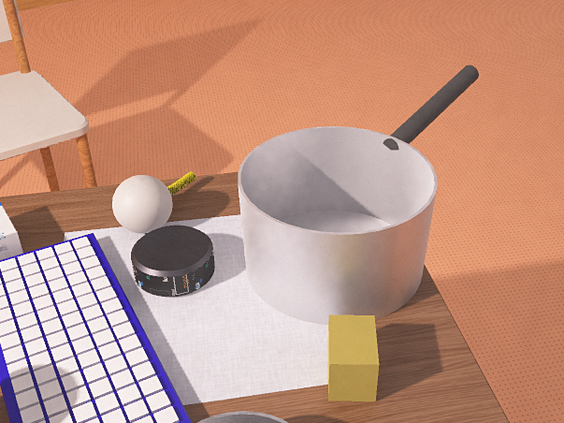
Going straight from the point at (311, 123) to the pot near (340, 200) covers 1.888 meters.
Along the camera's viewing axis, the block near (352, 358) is 0.583 meters out.
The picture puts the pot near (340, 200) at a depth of 0.825 meters.
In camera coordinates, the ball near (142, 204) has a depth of 0.766 meters.
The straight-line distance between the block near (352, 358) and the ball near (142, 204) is 0.309 meters.
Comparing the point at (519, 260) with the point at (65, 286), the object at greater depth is the point at (519, 260).
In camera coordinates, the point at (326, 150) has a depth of 0.788 meters.
